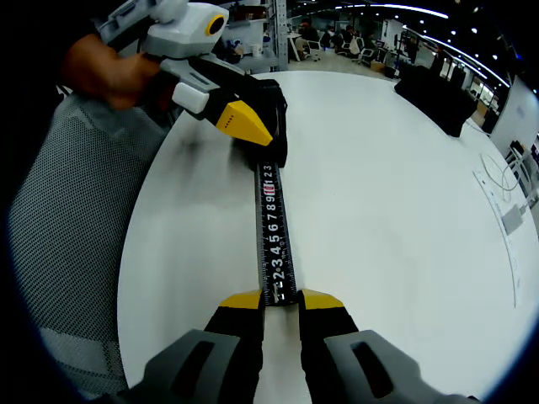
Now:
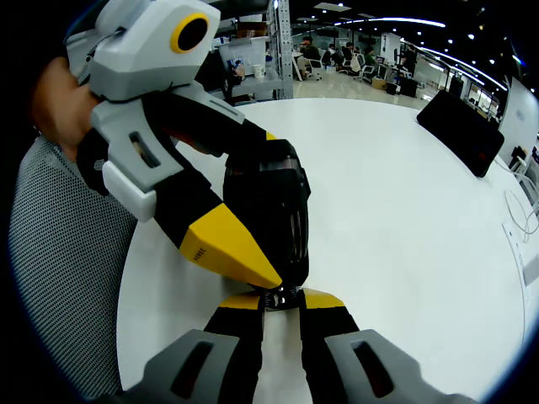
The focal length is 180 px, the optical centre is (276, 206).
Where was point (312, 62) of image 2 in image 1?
[311, 43]
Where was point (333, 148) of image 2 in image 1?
[312, 101]
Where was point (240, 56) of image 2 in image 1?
[239, 37]
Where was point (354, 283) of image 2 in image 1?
[320, 168]
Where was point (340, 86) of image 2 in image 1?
[338, 67]
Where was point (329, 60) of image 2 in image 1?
[328, 42]
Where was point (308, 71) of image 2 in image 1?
[306, 51]
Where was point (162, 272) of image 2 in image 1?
[180, 173]
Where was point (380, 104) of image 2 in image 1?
[362, 77]
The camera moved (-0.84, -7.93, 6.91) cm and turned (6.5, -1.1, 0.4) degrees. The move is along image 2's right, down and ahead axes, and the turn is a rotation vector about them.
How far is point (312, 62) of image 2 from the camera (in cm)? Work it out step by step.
Same point in image 1: (311, 43)
Lens distortion: too large to triangulate
Depth ≈ 303.2 cm
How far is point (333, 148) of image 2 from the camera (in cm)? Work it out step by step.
Same point in image 1: (312, 101)
Lens distortion: too large to triangulate
Depth ≈ 23.0 cm
